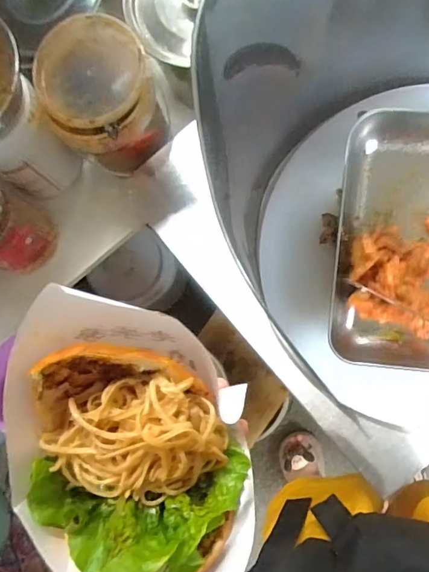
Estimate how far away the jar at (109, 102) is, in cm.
57.6
